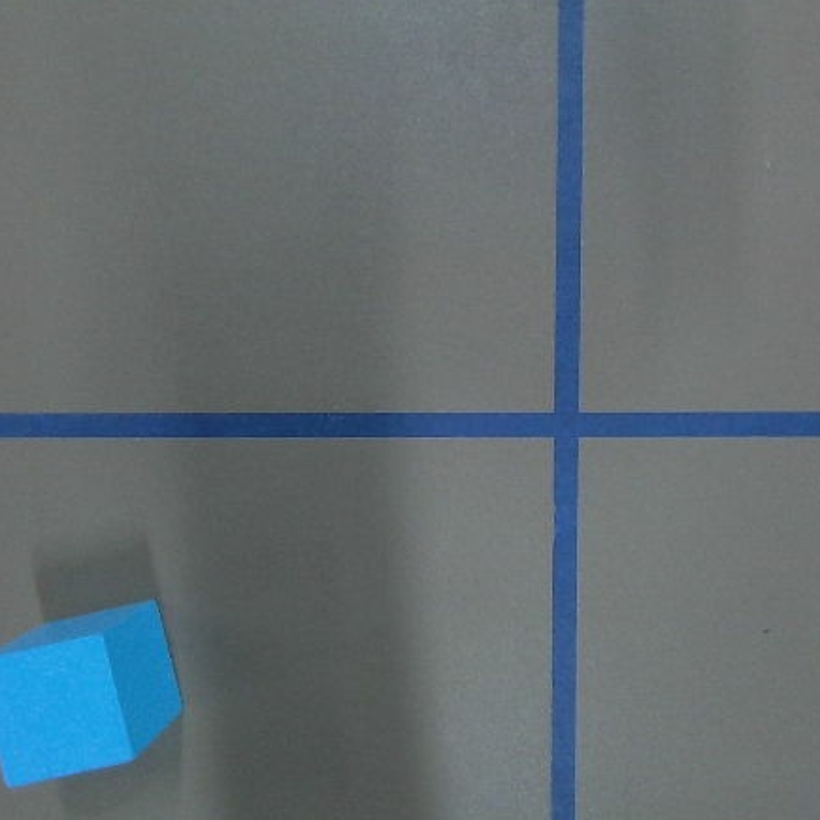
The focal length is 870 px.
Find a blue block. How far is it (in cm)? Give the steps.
Position in the image: (80, 694)
Edges: (62, 621), (98, 768)
Apparent size = √((98 - 62)² + (768 - 621)²) = 151 px
Physical size ≈ 5.8 cm
Distance from the camera = focal length · physical size / apparent size = 870 · 5.8 / 151 = 33.4 cm
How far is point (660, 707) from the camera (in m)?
0.361
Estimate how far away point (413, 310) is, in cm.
35.2
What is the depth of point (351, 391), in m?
0.354
